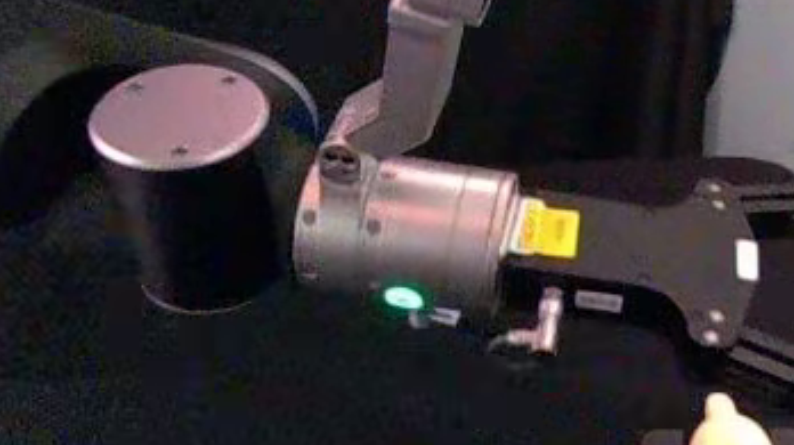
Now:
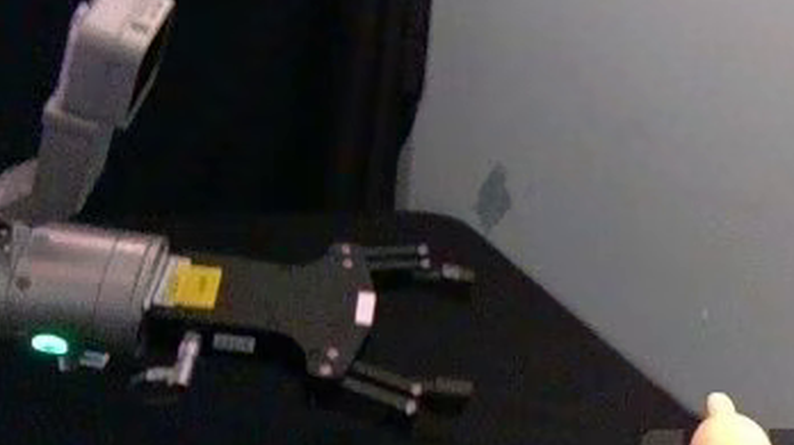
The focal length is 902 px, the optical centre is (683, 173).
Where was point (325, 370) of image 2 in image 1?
[710, 337]
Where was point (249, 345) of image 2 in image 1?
[617, 304]
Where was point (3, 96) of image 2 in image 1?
[341, 53]
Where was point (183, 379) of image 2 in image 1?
[548, 344]
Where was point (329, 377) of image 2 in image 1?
[716, 346]
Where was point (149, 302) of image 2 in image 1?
[504, 249]
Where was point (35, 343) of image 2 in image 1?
[388, 296]
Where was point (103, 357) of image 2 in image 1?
[455, 314]
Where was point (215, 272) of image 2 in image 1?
[572, 216]
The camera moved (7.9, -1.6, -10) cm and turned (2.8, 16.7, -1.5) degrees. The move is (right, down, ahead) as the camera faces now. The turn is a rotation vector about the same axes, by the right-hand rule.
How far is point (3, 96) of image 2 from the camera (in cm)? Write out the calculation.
Same point in image 1: (341, 53)
Lens distortion: too large to triangulate
Depth by eye ≈ 81.8 cm
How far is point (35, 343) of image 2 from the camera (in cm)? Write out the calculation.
Same point in image 1: (388, 296)
Lens distortion: too large to triangulate
Depth by eye ≈ 38.5 cm
